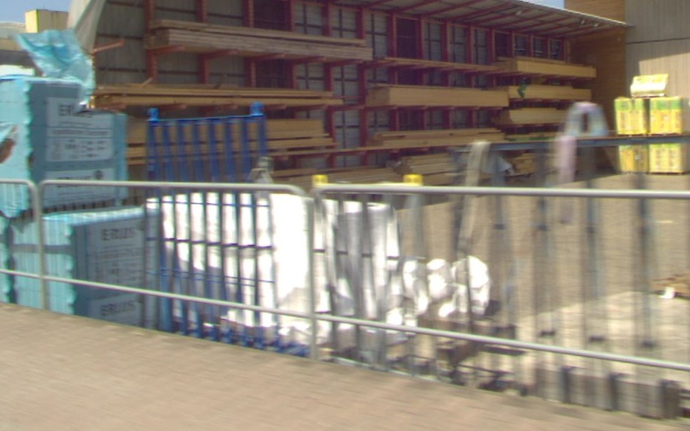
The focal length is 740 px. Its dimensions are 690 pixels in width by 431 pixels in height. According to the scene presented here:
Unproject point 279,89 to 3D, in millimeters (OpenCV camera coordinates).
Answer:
(-1658, -3082, 18660)

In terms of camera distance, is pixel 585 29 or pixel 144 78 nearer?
pixel 144 78

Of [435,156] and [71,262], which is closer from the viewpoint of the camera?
[71,262]

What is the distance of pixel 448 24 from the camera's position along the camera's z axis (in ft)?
80.0

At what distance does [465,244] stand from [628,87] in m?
27.9

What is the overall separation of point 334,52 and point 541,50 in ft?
44.1

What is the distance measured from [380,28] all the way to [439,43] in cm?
305

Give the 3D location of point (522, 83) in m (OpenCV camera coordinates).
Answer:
(7.04, -5.01, 28.57)

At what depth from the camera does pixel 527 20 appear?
25391 mm

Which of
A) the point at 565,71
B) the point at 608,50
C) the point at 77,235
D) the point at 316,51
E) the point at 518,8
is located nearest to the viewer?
the point at 77,235

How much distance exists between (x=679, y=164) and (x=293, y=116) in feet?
49.0

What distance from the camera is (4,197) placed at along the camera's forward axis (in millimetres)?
7104

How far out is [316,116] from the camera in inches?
814

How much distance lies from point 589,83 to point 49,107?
27.7m

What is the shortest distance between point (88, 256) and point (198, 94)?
9.93 m

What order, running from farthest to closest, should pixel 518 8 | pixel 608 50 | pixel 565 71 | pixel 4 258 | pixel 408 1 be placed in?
pixel 608 50 → pixel 565 71 → pixel 518 8 → pixel 408 1 → pixel 4 258

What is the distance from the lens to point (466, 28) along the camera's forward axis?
83.6 ft

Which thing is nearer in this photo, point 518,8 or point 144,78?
point 144,78

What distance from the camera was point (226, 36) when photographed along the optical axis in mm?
16734

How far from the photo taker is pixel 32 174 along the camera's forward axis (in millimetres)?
7078

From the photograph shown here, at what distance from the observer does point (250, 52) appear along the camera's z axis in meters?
17.6

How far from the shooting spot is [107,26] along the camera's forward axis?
52.6 ft

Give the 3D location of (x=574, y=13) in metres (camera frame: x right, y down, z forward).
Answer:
(10.00, -8.44, 31.01)
